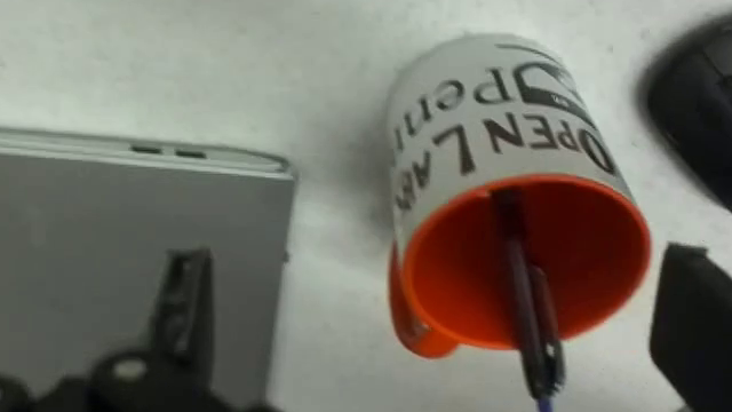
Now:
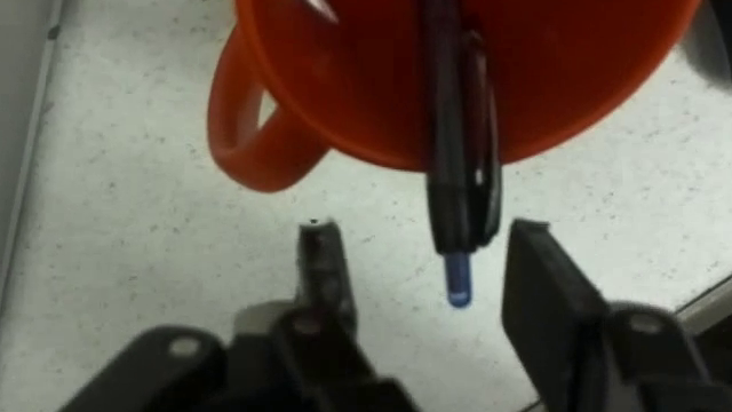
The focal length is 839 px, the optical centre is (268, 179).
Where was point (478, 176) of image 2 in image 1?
[550, 351]
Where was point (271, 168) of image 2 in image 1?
[436, 351]
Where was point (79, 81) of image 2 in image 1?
[300, 272]
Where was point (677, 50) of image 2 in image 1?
[700, 196]
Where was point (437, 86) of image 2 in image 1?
[521, 307]
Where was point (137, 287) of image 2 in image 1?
[353, 385]
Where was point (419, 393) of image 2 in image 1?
out of view
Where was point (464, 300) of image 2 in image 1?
out of view
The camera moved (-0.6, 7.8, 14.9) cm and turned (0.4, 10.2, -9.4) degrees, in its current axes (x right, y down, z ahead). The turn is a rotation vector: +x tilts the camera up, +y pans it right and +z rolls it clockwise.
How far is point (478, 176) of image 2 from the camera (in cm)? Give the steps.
Same point in image 1: (550, 351)
Lens distortion: small
Corrected for the turn = (550, 351) rotated by (-0.4, -10.2, 9.4) degrees = (362, 380)
Disparity in y = 380 − 176 = 204 px
Pixels from centre = 380 − 179 = 201 px
Depth = (focal length × move down − pixels from centre × move ahead) / disparity = (839 × 7.8 − 201 × 14.9) / 204 = (6544.2 − 2994.9) / 204 = 3549.3 / 204 = 17.4 cm
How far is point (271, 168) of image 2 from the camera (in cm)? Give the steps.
Same point in image 1: (436, 351)
Lens distortion: small
Corrected for the turn = (436, 351) rotated by (-0.4, -10.2, 9.4) degrees = (255, 367)
Disparity in y = 367 − 168 = 199 px
Pixels from centre = 367 − 179 = 188 px
Depth = (focal length × move down − pixels from centre × move ahead) / disparity = (839 × 7.8 − 188 × 14.9) / 199 = (6544.2 − 2801.2) / 199 = 3743 / 199 = 18.8 cm
